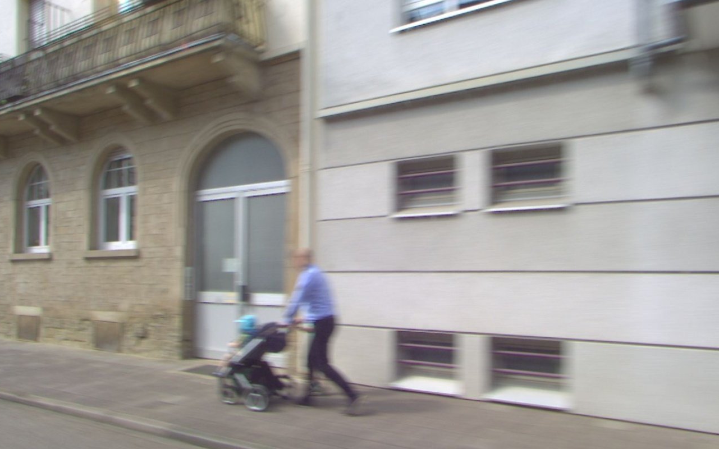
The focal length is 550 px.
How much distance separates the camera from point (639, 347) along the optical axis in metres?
5.25

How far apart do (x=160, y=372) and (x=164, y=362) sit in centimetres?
84

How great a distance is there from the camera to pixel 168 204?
9689 mm

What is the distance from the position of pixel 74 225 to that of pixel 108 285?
1.70m

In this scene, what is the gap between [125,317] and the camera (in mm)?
10140

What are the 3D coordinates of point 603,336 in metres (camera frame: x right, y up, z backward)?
(2.51, -1.10, -5.46)

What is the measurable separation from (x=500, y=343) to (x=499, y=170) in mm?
1925

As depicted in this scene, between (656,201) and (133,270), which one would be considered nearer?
(656,201)

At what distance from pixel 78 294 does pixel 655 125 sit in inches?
412

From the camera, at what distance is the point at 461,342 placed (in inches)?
249

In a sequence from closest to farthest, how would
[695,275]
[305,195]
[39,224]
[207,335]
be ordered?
[695,275], [305,195], [207,335], [39,224]

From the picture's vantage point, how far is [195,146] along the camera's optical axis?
9.36 meters

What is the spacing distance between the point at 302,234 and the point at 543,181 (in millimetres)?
3406

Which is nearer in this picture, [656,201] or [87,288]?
[656,201]

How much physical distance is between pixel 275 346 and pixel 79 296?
6.72 m

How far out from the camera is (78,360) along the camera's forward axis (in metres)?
9.66

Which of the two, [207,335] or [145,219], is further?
[145,219]

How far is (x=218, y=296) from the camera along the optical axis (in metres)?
9.11

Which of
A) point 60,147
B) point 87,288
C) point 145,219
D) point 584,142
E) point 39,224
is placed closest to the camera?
point 584,142

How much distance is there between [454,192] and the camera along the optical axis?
6.62 metres

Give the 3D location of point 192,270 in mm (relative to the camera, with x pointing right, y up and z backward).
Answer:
(-2828, -765, -9492)

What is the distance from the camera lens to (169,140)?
9776 millimetres

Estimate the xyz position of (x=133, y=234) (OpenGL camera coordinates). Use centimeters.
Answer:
(-459, -22, -1155)
